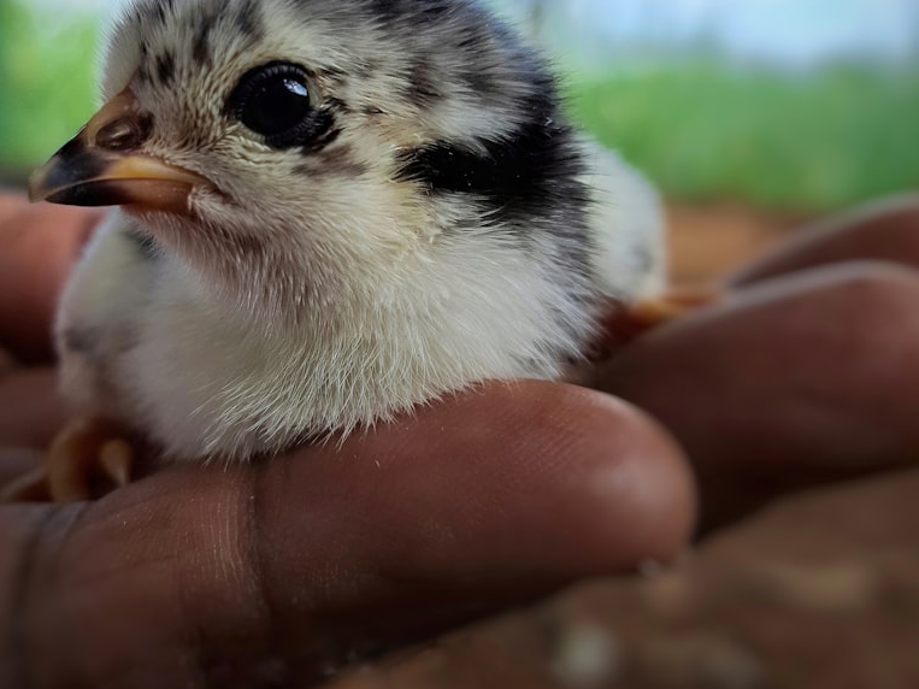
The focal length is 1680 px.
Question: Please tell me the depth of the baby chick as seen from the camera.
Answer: 12 cm

